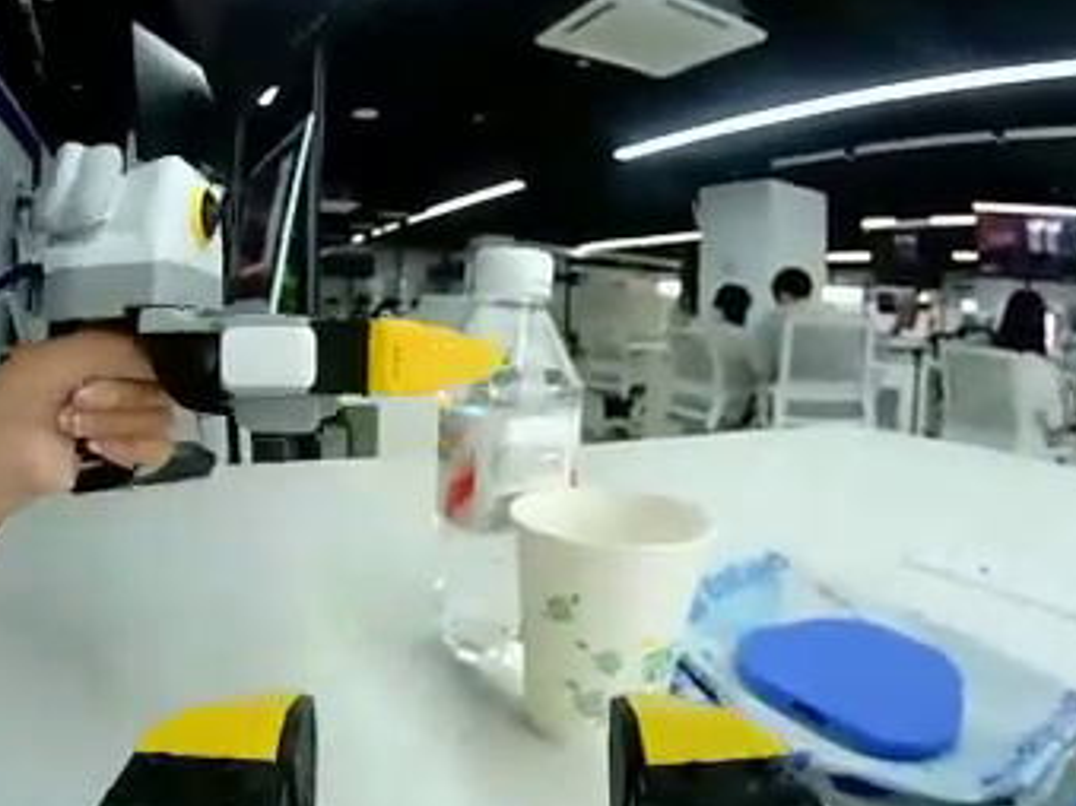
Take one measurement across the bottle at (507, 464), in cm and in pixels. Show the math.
Actual span ≈ 17.7 cm
Edge pixels: (493, 660), (524, 249)
Span in pixels = sqrt((524 - 493)^2 + (660 - 249)^2) = 412 px
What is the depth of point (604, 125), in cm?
482.3
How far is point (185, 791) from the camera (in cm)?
7.3
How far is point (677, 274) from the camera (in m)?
5.229
